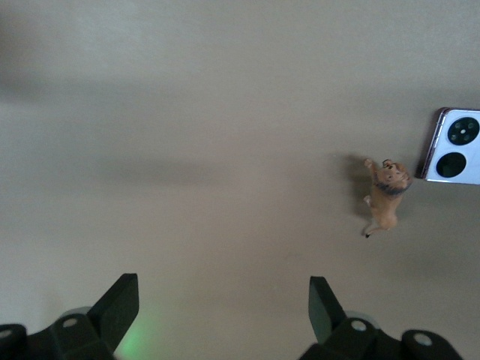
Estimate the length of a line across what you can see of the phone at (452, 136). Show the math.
Actual size ≈ 8.7 cm
Opposite edges: (449, 182), (454, 108)
Size in pixels = √((454 - 449)² + (182 - 108)²) = 74 px
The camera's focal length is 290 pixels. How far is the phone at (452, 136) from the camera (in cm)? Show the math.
Distance from the camera = focal length × actual size / size in pixels = 290 × 8.7 / 74 = 34.1 cm
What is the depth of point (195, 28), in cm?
32.7
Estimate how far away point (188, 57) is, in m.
0.34
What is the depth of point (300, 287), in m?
0.45
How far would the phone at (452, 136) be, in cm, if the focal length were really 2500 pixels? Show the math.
Distance from the camera = focal length × actual size / size in pixels = 2500 × 8.7 / 74 = 293.9 cm
